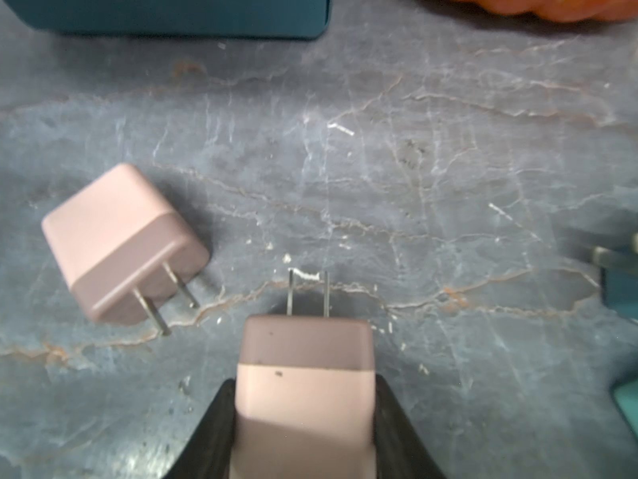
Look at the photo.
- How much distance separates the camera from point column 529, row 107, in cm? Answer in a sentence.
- That's 14.6cm.
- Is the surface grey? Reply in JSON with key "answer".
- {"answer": "yes"}
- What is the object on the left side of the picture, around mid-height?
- It is a pink two-prong plug adapter.
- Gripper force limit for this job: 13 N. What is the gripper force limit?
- 13 N
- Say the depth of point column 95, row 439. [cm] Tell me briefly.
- 9.2cm, roughly.
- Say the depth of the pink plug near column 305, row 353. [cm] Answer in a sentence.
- Its depth is about 7.8cm.
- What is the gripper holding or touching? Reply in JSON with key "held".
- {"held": "pink two-prong plug adapter"}
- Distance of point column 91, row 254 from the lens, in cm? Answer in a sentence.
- It's about 8.7cm away.
